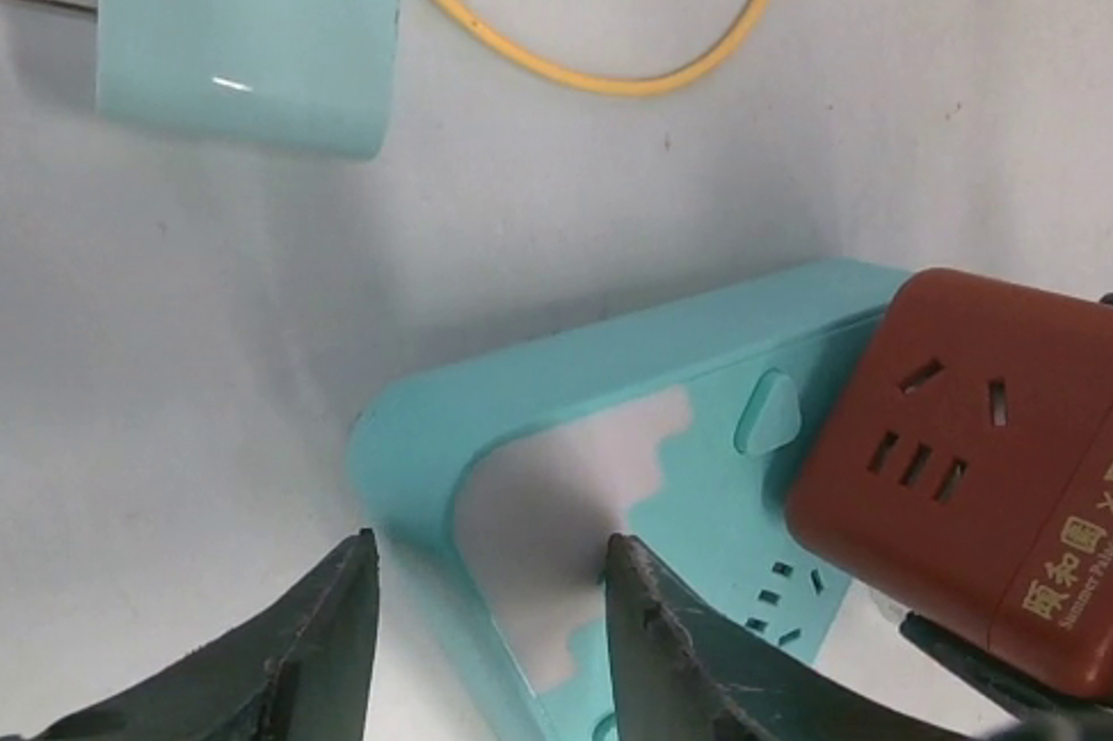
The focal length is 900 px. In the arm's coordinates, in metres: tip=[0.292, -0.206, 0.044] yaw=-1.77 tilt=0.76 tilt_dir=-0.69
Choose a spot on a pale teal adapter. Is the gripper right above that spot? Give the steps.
Pale teal adapter: pixel (661, 426)
Going straight down, the gripper lands at: (488, 552)
Error right in the image ≈ 0.028 m
Error up in the image ≈ 0.020 m
Image right, in the arm's axes = (cos(yaw), sin(yaw)) = (cos(-1.77), sin(-1.77)) = (-0.198, -0.980)
Image up, in the arm's axes = (-sin(yaw), cos(yaw)) = (0.980, -0.198)
Move = error right * image right + error up * image up = 0.028 * (-0.198, -0.980) + 0.020 * (0.980, -0.198) = (0.014, -0.031) m
New position = tip + move = (0.292, -0.206) + (0.014, -0.031) = (0.306, -0.237) m
Length of the move = sqrt(0.014^2 + (-0.031)^2) = 0.034 m
Lined up (within 0.02 m)? 0.034 >= 0.02, so no
